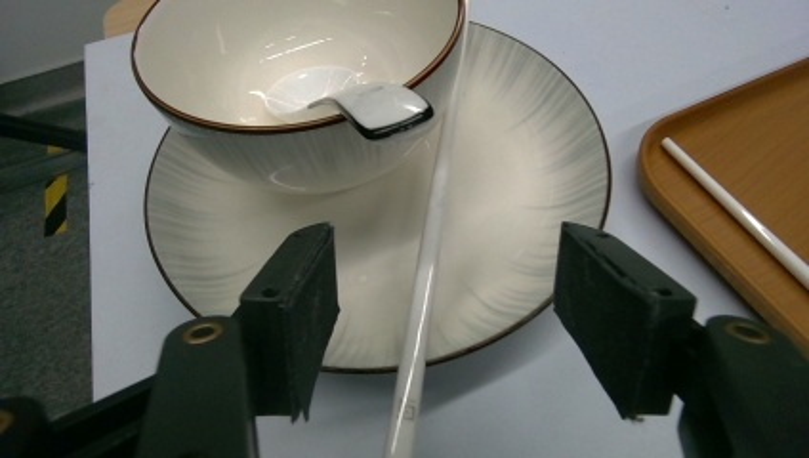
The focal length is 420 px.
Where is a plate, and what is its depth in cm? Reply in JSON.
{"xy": [529, 170], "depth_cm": 18.0}
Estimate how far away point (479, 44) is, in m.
0.201
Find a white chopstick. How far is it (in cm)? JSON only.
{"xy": [771, 243], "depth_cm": 15.9}
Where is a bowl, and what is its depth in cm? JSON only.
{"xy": [239, 60], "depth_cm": 17.2}
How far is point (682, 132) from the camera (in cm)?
19.3
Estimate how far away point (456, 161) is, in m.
0.189
